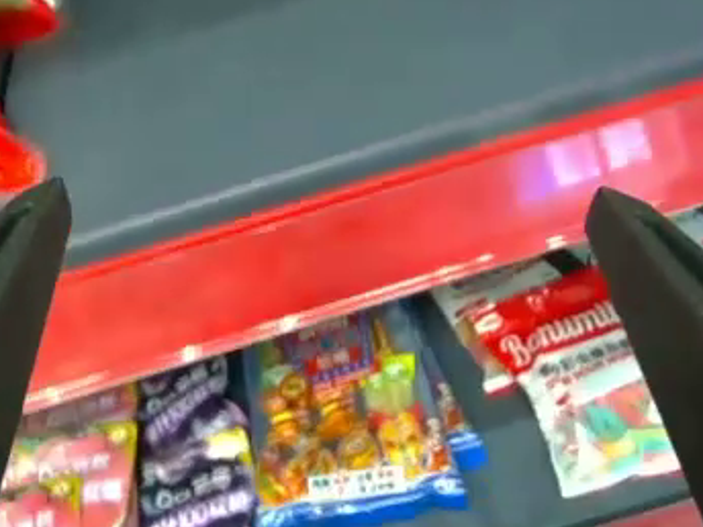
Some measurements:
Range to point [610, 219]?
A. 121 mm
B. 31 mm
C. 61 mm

A. 121 mm

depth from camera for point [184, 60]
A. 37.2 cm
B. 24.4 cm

B. 24.4 cm

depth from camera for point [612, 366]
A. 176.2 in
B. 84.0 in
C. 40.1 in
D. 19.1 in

D. 19.1 in

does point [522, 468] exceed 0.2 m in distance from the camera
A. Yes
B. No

A. Yes

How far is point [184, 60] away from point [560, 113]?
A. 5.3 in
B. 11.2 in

A. 5.3 in

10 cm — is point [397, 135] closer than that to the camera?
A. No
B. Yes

A. No

